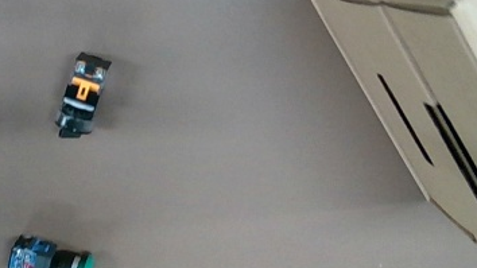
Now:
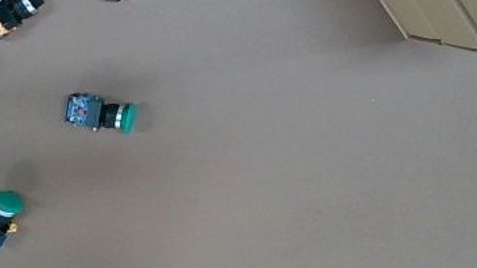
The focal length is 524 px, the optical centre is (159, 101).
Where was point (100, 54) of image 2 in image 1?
[53, 194]
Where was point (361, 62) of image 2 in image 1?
[371, 222]
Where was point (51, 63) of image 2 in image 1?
out of view
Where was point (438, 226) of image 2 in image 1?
out of view
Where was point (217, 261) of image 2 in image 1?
out of view
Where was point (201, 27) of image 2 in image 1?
[179, 171]
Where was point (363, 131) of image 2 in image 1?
out of view
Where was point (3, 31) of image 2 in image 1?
out of view
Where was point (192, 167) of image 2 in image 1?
out of view
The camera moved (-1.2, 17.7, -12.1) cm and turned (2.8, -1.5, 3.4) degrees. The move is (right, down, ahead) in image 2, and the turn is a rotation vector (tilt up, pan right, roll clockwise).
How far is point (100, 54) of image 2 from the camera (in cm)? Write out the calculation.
In image 1: (53, 194)
Lens distortion: small
Without the rotation = (53, 194) rotated by (-2.8, 1.5, -3.4) degrees = (73, 226)
Disparity in y = 226 - 54 = 172 px
Pixels from centre = 226 - 101 = 125 px
Depth = (focal length × move down - pixels from centre × move ahead) / disparity = (524 × 17.7 - 125 × (-12.1)) / 172 = (9274.8 - (-1512.5)) / 172 = 10787.3 / 172 = 62.7 cm
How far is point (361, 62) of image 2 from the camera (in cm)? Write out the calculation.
In image 1: (371, 222)
Lens distortion: small
Without the rotation = (371, 222) rotated by (-2.8, 1.5, -3.4) degrees = (398, 237)
Disparity in y = 237 - 62 = 175 px
Pixels from centre = 237 - 101 = 136 px
Depth = (focal length × move down - pixels from centre × move ahead) / disparity = (524 × 17.7 - 136 × (-12.1)) / 175 = (9274.8 - (-1645.6)) / 175 = 10920.4 / 175 = 62.4 cm
